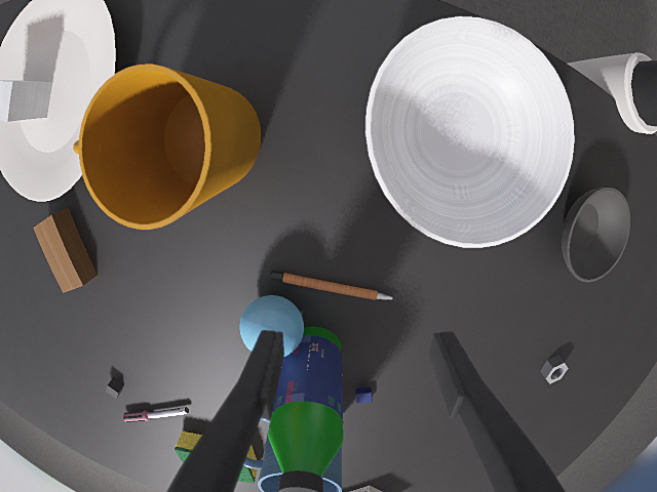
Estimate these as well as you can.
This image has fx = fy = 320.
Looking down the gripper's axis, how far ahead of the tips is the spot at (304, 207)? Use centimeters. 16.0 centimeters
From the fingertips, how far forward (along the gripper axis) is the spot at (312, 70)? Use centimeters. 16.1 centimeters
Compared with the jaws, is the bowl near (469, 131) on the left or the right? right
which direction should the robot hand go, and how much, to face the block near (363, 395) straight on
Use centimeters. right by 2.5 centimeters / down by 19.7 centimeters
Tell me if the tool tip is pointed at the pen near (327, 286) with no more than 2.6 centimeters of miss. no
In your own frame, how far and which ways do you need to move to touch the mug near (163, 144)? Use centimeters. left by 15.6 centimeters / up by 7.2 centimeters / forward by 15.5 centimeters
How far in front of the end effector tip, along its axis, is the block near (65, 250)? Use centimeters. 13.1 centimeters
